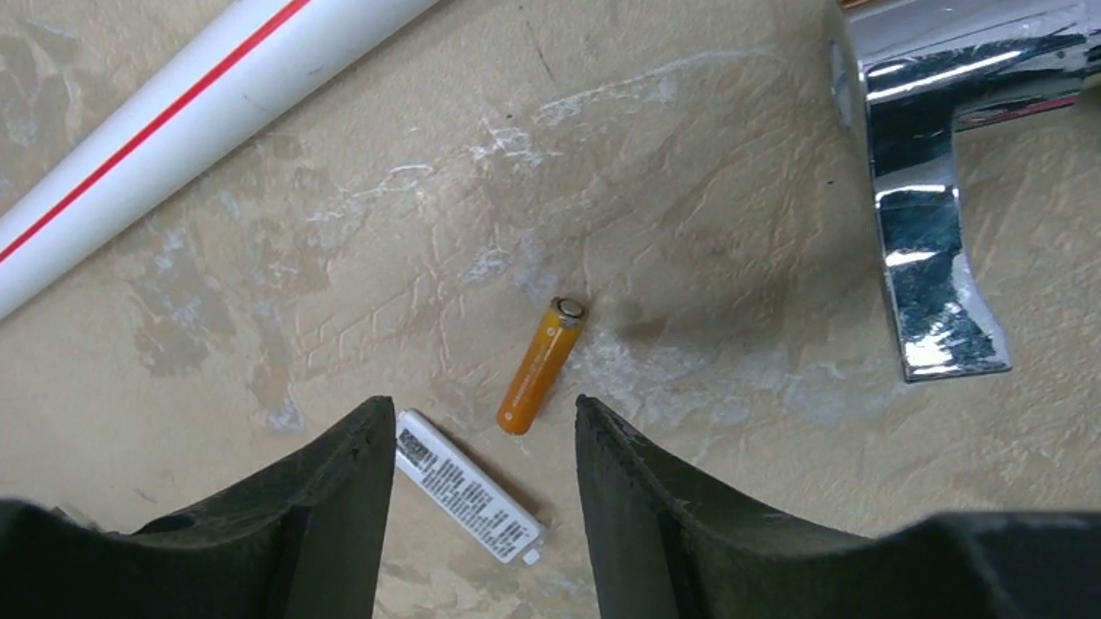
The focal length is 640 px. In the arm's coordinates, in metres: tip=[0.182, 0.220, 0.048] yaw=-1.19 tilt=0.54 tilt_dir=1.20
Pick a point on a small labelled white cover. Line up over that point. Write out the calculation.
Small labelled white cover: at (466, 487)
Going straight down, the gripper lands at: (521, 365)
Offset right in the image ~ -0.018 m
Offset up in the image ~ -0.051 m
Image right, in the arm's axes = (cos(yaw), sin(yaw)) = (cos(-1.19), sin(-1.19)) = (0.372, -0.928)
Image up, in the arm's axes = (-sin(yaw), cos(yaw)) = (0.928, 0.372)
Move = offset right * image right + offset up * image up = -0.018 * (0.372, -0.928) + (-0.051) * (0.928, 0.372) = (-0.054, -0.002) m
Goal = tip + move = (0.182, 0.220) + (-0.054, -0.002) = (0.128, 0.218) m
Length of the move = sqrt((-0.054)**2 + (-0.002)**2) = 0.054 m
Lined up to begin with (within 0.02 m)? 0.054 >= 0.02, so no
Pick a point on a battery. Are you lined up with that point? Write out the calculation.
Battery: at (541, 365)
Going straight down, the gripper lands at: (521, 365)
Offset right in the image ~ 0.006 m
Offset up in the image ~ 0.002 m
Image right, in the arm's axes = (cos(yaw), sin(yaw)) = (cos(-1.19), sin(-1.19)) = (0.372, -0.928)
Image up, in the arm's axes = (-sin(yaw), cos(yaw)) = (0.928, 0.372)
Move = offset right * image right + offset up * image up = 0.006 * (0.372, -0.928) + 0.002 * (0.928, 0.372) = (0.004, -0.005) m
Goal = tip + move = (0.182, 0.220) + (0.004, -0.005) = (0.186, 0.215) m
Length of the move = sqrt(0.004**2 + (-0.005)**2) = 0.006 m
Lined up (within 0.02 m)? 0.006 < 0.02, so yes
